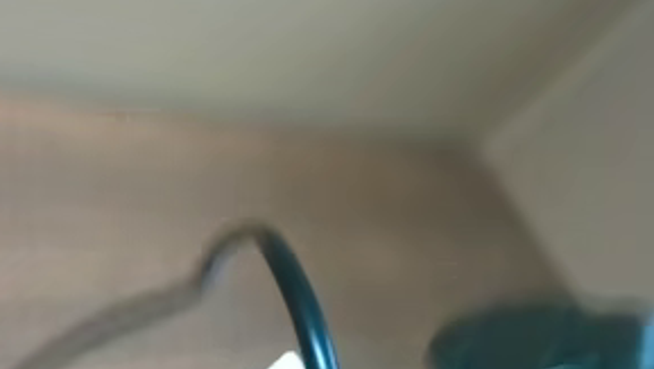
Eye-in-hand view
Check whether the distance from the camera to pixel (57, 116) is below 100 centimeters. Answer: yes
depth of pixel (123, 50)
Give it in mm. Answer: 610 millimeters
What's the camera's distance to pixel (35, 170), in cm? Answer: 54.6 centimeters
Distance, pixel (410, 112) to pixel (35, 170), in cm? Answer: 47.8 centimeters
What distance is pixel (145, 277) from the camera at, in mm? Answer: 539 millimeters
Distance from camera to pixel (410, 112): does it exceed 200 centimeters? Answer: no
